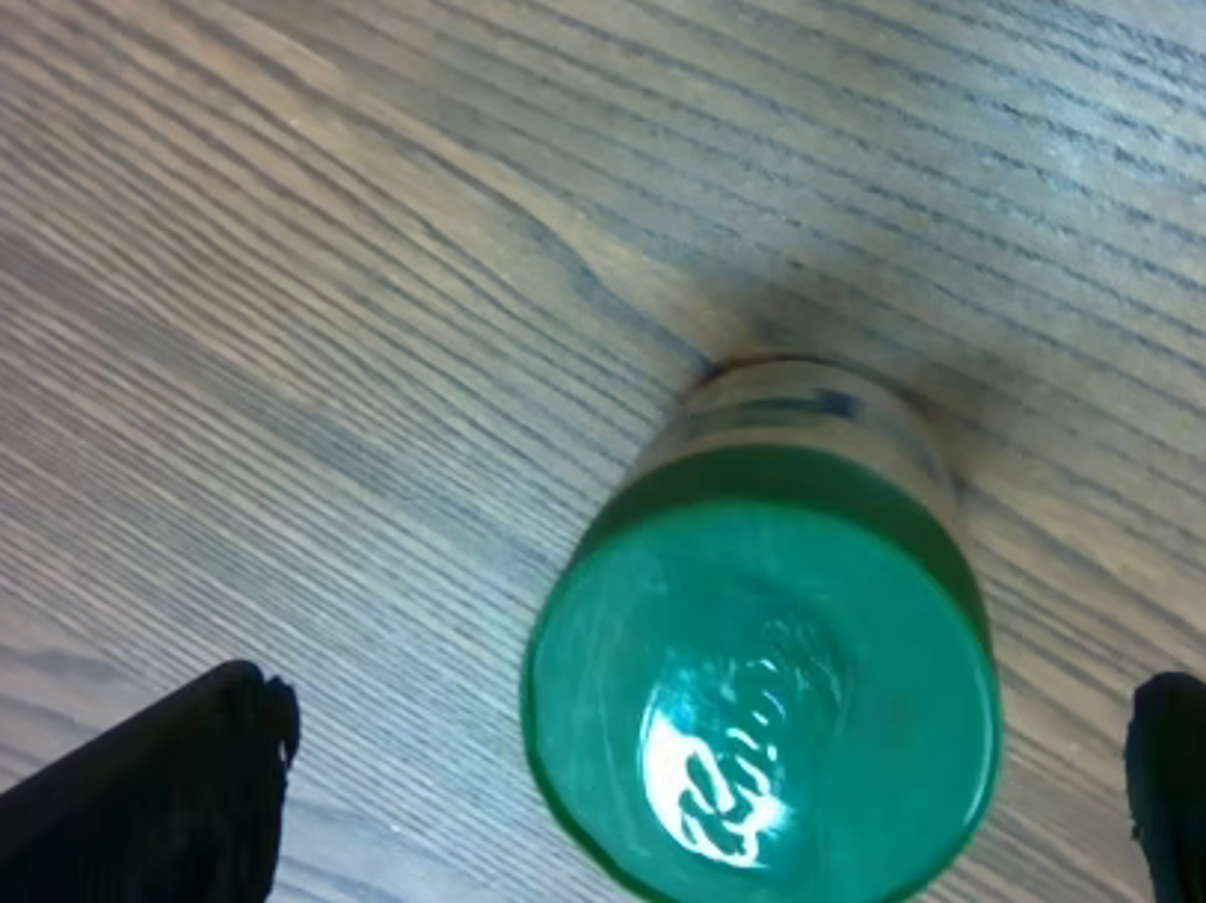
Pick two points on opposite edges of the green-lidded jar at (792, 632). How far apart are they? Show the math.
True size ≈ 5.9 cm
Edges: (537, 632), (985, 632)
Apparent size = 985 - 537 = 448 px
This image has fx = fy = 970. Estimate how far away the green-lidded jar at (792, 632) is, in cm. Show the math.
Distance = focal length · true size / apparent size = 970 · 5.9 / 448 = 12.8 cm
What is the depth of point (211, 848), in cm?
8.2
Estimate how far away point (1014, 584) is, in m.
0.207
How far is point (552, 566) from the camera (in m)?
0.221
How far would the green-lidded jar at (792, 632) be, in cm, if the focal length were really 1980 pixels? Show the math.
Distance = focal length · true size / apparent size = 1980 · 5.9 / 448 = 26.1 cm
